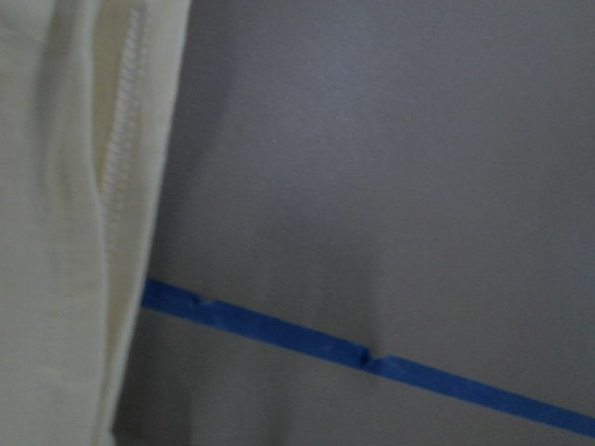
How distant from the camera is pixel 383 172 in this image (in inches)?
7.74

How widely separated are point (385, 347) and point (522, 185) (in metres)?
0.118

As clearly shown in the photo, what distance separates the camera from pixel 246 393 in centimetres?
16.1

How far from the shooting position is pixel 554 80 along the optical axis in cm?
24.7

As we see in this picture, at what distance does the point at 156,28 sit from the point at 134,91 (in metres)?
0.025

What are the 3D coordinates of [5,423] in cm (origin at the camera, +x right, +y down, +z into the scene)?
(-8.8, 6.1, 12.8)

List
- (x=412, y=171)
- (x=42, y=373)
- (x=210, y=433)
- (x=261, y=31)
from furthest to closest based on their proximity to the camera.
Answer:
(x=412, y=171) → (x=261, y=31) → (x=210, y=433) → (x=42, y=373)

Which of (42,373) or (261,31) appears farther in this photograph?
(261,31)

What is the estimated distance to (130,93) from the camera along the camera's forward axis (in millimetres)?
148

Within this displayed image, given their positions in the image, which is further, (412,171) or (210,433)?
(412,171)

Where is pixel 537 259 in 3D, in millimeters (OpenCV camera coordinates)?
(126, 20, 226)

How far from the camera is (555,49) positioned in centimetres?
25.1

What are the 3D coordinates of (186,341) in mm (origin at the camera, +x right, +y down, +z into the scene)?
(-41, 43, 155)

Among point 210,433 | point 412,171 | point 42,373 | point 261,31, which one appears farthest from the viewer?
point 412,171

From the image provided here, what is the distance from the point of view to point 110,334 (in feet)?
0.458

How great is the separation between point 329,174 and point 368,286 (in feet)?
0.170

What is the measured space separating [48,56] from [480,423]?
0.232 meters

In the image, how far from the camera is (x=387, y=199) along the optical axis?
0.642ft

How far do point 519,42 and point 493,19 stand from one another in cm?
2.0

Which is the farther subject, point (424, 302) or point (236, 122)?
point (424, 302)

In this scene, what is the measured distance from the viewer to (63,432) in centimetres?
13.3

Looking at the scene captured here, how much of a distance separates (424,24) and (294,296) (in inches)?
5.93

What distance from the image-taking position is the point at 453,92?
0.714 feet
